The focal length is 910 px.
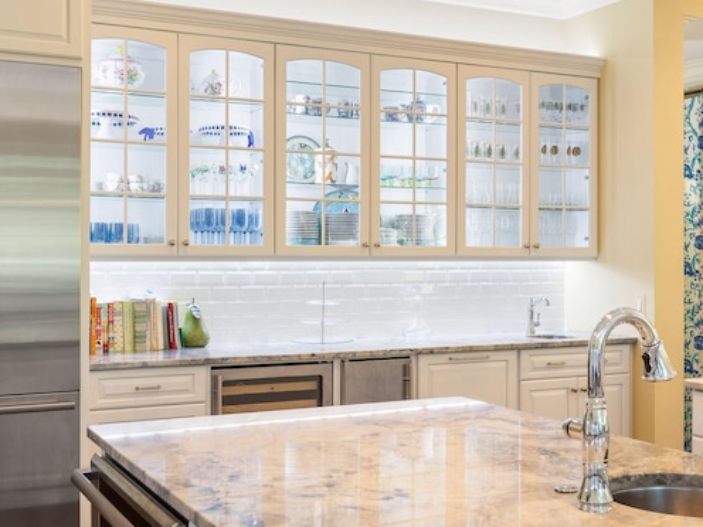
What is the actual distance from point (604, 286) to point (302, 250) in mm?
1924

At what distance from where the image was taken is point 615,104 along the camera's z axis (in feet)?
17.4

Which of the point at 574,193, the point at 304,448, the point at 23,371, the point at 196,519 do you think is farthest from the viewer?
the point at 574,193

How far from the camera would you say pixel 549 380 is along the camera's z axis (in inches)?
191

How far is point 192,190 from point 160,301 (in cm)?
59

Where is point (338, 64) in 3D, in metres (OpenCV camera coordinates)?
(-0.07, -1.03, 4.71)

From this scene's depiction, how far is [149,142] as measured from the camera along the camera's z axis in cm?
427

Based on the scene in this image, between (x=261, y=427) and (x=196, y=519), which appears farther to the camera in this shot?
(x=261, y=427)

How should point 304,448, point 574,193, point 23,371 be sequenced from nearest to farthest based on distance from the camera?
point 304,448 → point 23,371 → point 574,193

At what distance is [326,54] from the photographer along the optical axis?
4.66 metres

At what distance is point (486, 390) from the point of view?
468 cm

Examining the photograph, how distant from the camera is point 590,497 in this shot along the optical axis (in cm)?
158

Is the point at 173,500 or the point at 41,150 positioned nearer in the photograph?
the point at 173,500

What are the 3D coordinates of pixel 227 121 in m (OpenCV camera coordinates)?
(-0.60, -0.70, 4.44)

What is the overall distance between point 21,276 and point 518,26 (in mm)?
3452

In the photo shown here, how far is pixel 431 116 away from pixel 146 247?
5.69 ft

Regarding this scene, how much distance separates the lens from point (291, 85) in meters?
4.60

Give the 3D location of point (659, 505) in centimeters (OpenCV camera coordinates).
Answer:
(62, 48, 180)

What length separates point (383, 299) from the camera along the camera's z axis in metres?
5.20

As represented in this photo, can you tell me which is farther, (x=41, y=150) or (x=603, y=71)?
(x=603, y=71)

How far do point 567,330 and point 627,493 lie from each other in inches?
153

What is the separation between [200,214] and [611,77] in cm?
261

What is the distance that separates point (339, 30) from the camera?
4.66 m
